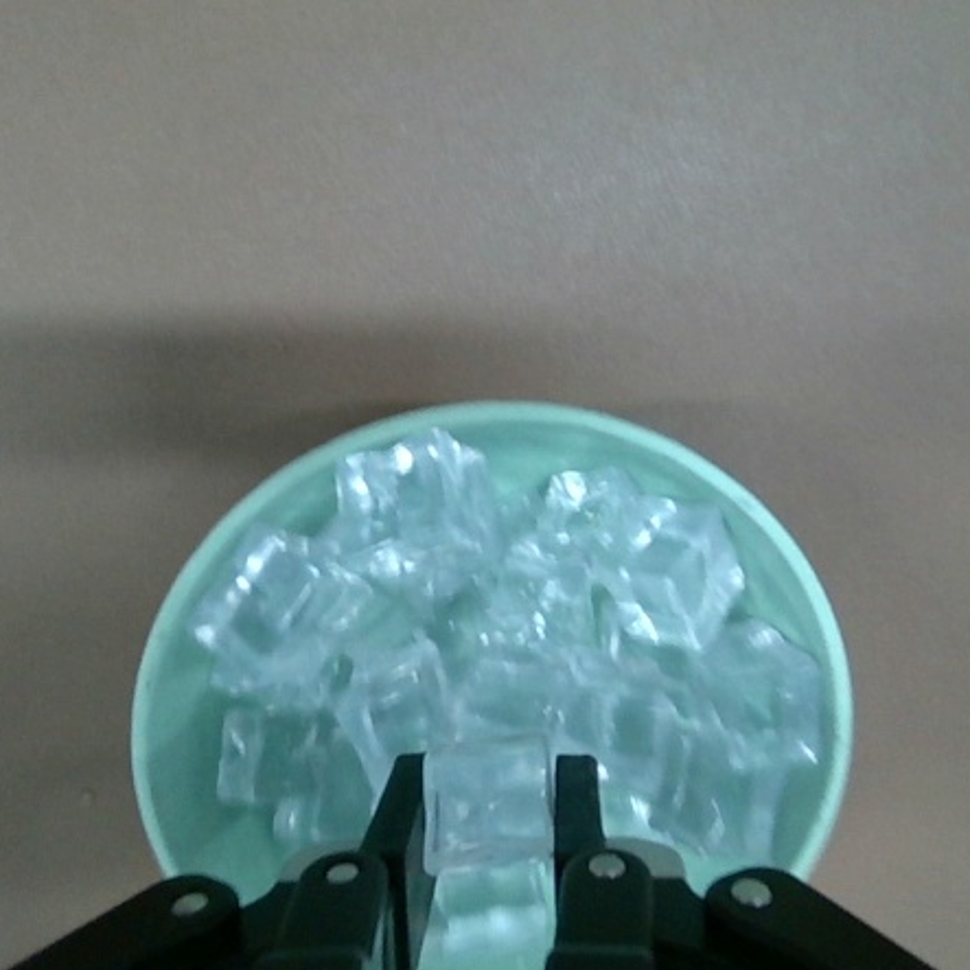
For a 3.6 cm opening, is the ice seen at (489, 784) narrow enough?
Yes.
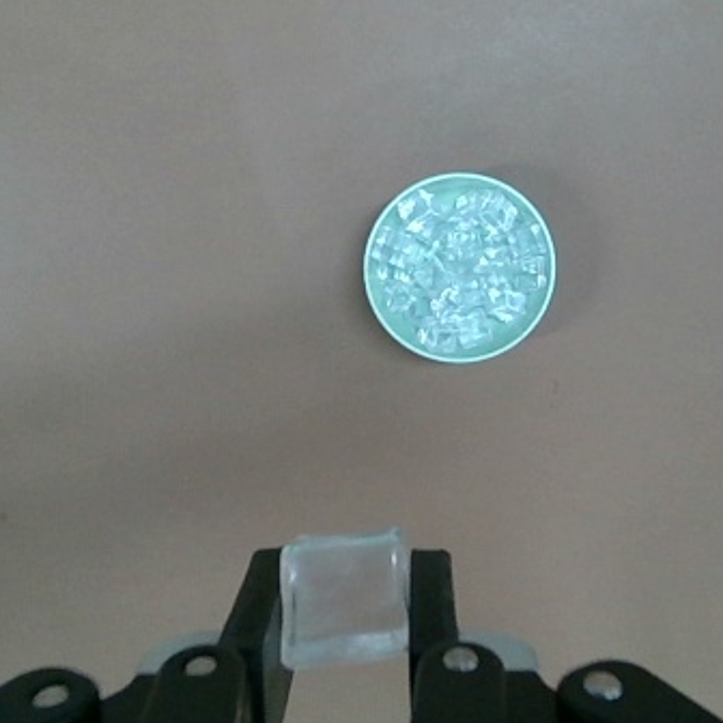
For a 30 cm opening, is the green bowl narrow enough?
Yes.
